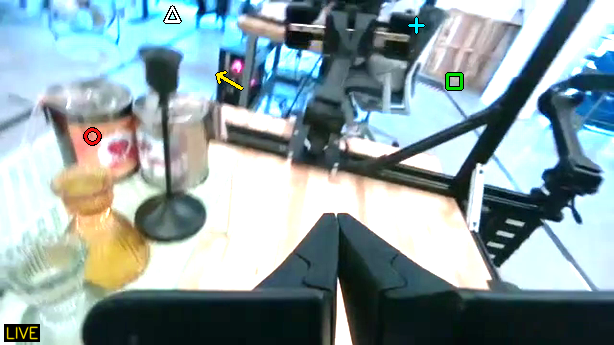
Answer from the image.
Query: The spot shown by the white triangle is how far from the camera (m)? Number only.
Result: 4.56
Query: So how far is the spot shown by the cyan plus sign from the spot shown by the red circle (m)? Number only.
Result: 0.43
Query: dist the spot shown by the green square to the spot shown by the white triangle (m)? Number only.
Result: 4.25
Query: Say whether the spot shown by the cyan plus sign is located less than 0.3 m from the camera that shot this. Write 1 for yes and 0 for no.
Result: 0
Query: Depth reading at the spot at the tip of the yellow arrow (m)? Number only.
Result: 3.05
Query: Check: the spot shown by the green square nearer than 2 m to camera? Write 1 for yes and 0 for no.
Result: 0
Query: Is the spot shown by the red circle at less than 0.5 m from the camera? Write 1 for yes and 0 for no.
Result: 1
